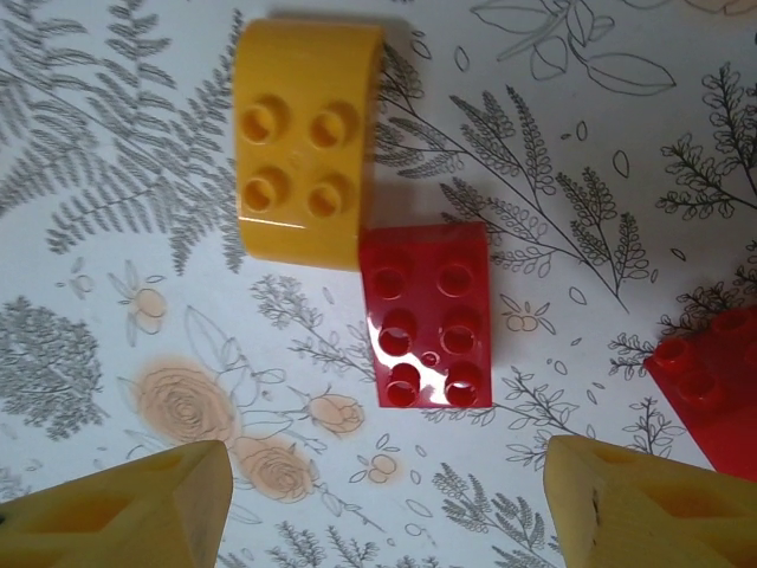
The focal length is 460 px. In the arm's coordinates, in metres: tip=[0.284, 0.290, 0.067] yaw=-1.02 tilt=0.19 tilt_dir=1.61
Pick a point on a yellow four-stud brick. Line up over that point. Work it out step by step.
Yellow four-stud brick: pixel (304, 142)
Spot straight below the gripper: (405, 378)
Error right in the image ≈ -0.024 m
Error up in the image ≈ 0.060 m
Image right, in the arm's axes = (cos(yaw), sin(yaw)) = (cos(-1.02), sin(-1.02)) = (0.523, -0.852)
Image up, in the arm's axes = (-sin(yaw), cos(yaw)) = (0.852, 0.523)
Move = error right × image right + error up × image up = -0.024 × (0.523, -0.852) + 0.060 × (0.852, 0.523) = (0.039, 0.052) m
New position = tip + move = (0.284, 0.290) + (0.039, 0.052) = (0.323, 0.342) m
Distance to move = √(0.039² + 0.052²) = 0.065 m
Lined up before moving (within 0.02 m)? 0.065 ≥ 0.02, so no
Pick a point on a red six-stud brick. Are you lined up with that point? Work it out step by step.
Red six-stud brick: pixel (426, 312)
Spot straight below the gripper: (405, 378)
Error right in the image ≈ 0.004 m
Error up in the image ≈ 0.018 m
Image right, in the arm's axes = (cos(yaw), sin(yaw)) = (cos(-1.02), sin(-1.02)) = (0.523, -0.852)
Image up, in the arm's axes = (-sin(yaw), cos(yaw)) = (0.852, 0.523)
Move = error right × image right + error up × image up = 0.004 × (0.523, -0.852) + 0.018 × (0.852, 0.523) = (0.017, 0.006) m
New position = tip + move = (0.284, 0.290) + (0.017, 0.006) = (0.301, 0.296) m
Distance to move = √(0.017² + 0.006²) = 0.018 m
Lined up (within 0.02 m)? 0.018 < 0.02, so yes
